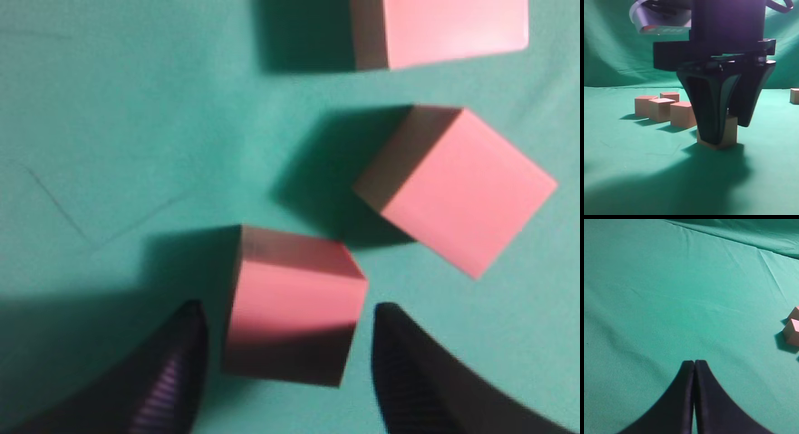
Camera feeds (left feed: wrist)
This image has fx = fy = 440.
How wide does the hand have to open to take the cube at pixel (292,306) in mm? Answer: 30
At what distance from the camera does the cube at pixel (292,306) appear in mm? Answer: 103
